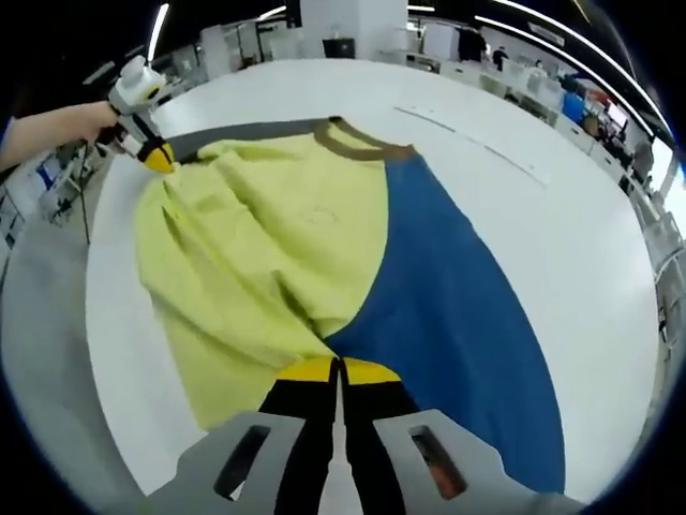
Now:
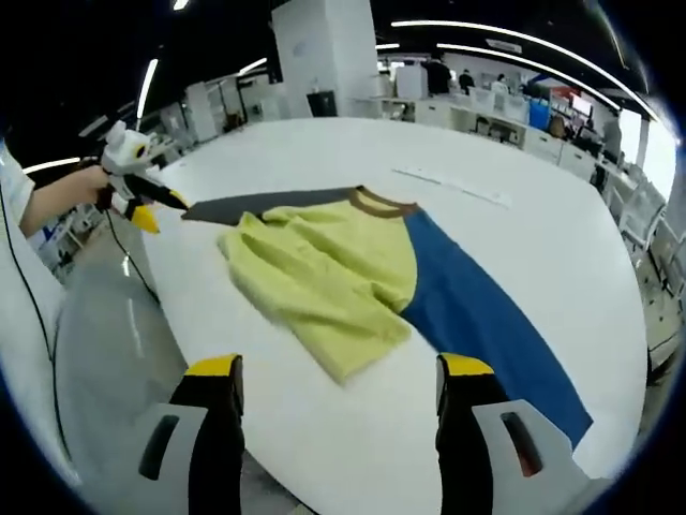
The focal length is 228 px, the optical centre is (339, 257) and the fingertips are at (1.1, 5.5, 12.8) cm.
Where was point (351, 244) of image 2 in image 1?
[283, 193]
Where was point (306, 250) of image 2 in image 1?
[216, 201]
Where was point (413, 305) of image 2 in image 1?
[353, 329]
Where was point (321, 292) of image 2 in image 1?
[201, 278]
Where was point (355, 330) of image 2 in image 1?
[233, 354]
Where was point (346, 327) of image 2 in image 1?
[221, 346]
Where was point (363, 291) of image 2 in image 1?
[262, 287]
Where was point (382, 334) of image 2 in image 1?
[275, 367]
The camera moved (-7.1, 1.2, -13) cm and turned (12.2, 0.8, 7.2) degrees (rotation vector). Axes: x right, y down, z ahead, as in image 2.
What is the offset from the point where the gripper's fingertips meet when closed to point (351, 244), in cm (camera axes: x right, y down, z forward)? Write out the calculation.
In image 1: (283, 193)
Lens distortion: small
Without the rotation = (283, 193) rotated by (-12.2, -0.8, -7.2) degrees = (277, 250)
Shift in x = 277 - 351 = -74 px
Pixels from centre = 277 - 339 = -62 px
Depth = (focal length · move right - pixels from centre · move ahead) / shift = (228 · (-7.1) - (-62) · (-13)) / (-74) = (-1618.8 - 806) / (-74) = -2424.8 / (-74) = 32.8 cm
Right of the camera = (x - centre x) · depth / focal length = (351 - 339) · 32.8 / 228 = 1.7 cm
Down from the camera = (y - centre y) · depth / focal length = (244 - 257) · 32.8 / 228 = -1.9 cm
From the fingertips = (right, down, depth) - fingertips = (1.7, -1.9, 32.8) - (1.1, 5.5, 12.8) = (0.6, -7.4, 20.0) cm
Between the fingers? no
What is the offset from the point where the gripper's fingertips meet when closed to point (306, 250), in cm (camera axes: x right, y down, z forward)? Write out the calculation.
In image 1: (216, 201)
Lens distortion: too large to triangulate
Depth ≈ 33.0 cm
Right of the camera ≈ -4.9 cm
Down from the camera ≈ -1.1 cm
From the fingertips = (right, down, depth) - fingertips = (-4.9, -1.1, 33.0) - (1.1, 5.5, 12.8) = (-6.0, -6.6, 20.2) cm
Between the fingers? no
